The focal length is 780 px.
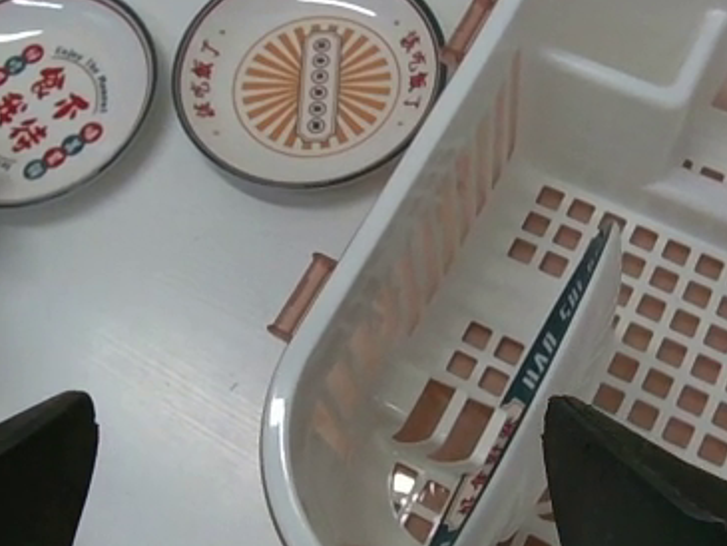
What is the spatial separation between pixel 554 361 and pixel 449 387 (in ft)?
0.547

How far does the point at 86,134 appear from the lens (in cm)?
57.9

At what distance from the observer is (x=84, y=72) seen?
60.0 cm

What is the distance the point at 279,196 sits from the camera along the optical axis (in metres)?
0.553

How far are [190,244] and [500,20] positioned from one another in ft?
0.857

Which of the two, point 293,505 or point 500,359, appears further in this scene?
point 500,359

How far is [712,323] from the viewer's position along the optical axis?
48.5 cm

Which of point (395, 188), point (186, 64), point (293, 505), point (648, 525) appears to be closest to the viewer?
point (648, 525)

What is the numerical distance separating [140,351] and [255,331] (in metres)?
0.078

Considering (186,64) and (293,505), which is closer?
(293,505)

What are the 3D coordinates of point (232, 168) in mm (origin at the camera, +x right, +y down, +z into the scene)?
(-91, -72, 542)

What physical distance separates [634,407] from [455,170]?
0.606 ft

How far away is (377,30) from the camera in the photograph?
23.42 inches

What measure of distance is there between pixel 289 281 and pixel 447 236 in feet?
0.406

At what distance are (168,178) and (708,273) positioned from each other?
1.218 ft

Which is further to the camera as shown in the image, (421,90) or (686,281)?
(421,90)

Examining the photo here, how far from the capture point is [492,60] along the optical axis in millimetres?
396

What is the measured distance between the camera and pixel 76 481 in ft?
0.448

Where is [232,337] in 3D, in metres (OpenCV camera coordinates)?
(-0.087, 0.043, 0.514)

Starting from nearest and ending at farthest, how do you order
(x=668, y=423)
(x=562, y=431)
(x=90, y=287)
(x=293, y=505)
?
(x=562, y=431) → (x=293, y=505) → (x=668, y=423) → (x=90, y=287)

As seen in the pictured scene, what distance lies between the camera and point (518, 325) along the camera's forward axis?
49.3 centimetres

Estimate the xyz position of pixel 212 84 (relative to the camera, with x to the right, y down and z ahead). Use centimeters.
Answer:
(-11.3, -13.9, 58.5)

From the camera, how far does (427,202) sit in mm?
395
